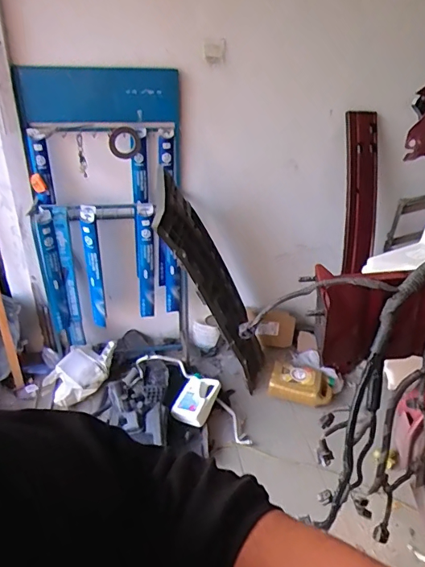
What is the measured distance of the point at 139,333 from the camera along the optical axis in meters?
2.284

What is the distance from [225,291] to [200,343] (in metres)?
0.556

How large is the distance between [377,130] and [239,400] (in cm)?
130.3

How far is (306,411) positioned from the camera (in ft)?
6.235

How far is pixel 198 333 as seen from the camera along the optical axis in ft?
7.424

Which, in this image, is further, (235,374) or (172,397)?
(235,374)

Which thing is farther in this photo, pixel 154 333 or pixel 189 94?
pixel 154 333

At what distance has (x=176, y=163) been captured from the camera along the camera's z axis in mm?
1827

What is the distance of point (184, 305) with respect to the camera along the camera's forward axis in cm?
210.0

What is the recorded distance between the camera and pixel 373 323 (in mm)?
569

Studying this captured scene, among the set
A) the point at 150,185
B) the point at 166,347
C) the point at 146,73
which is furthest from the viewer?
the point at 166,347

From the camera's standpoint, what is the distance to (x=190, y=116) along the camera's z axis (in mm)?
1738

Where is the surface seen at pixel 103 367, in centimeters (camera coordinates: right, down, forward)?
(-47.4, 36.6, 196.6)

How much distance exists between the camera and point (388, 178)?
1.921m

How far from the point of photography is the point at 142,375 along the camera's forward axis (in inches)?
80.75

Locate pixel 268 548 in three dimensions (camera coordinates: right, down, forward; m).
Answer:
(0.036, 0.172, 0.295)

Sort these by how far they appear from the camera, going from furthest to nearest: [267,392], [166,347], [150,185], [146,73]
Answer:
1. [166,347]
2. [267,392]
3. [150,185]
4. [146,73]

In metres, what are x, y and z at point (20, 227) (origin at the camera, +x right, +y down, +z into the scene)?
(-0.781, -0.228, 1.838)

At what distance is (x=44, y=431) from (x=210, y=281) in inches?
55.67

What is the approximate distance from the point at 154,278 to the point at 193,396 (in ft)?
1.715

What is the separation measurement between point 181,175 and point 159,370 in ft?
2.779

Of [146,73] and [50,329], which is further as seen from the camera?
[50,329]

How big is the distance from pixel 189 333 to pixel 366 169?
1.108m
